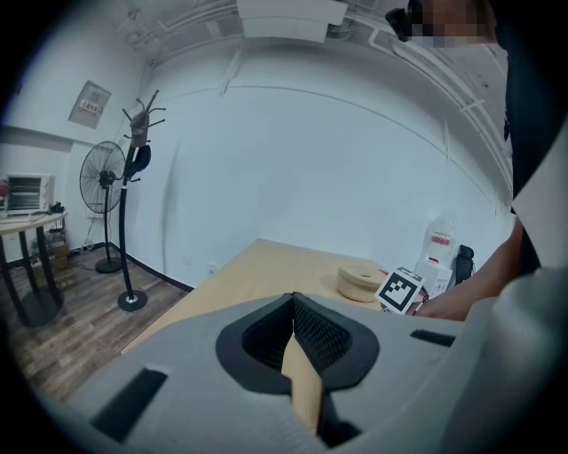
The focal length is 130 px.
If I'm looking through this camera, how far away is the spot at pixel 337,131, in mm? Approx. 943 millimetres
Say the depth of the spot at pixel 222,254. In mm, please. Approx. 1081 millimetres
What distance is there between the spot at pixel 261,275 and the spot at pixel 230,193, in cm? Approx. 78.5 centimetres
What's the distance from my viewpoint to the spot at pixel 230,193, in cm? Approx. 102.0 centimetres
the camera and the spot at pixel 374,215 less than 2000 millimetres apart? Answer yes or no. Yes
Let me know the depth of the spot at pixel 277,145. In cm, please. Approx. 97.0 centimetres
